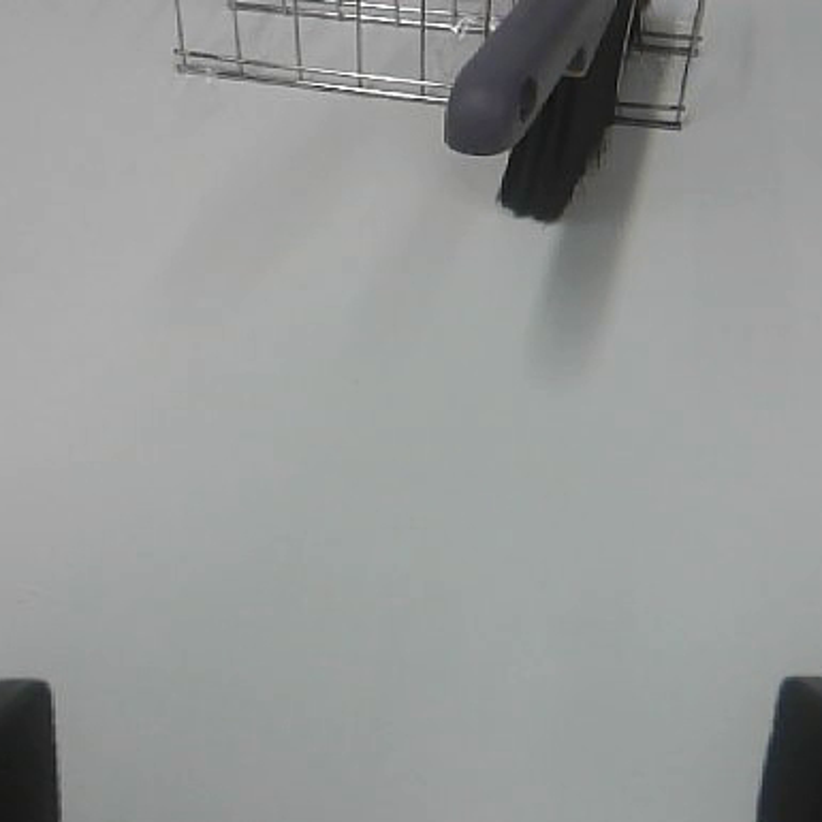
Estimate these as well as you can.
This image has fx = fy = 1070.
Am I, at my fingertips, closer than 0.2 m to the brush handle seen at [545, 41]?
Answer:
No
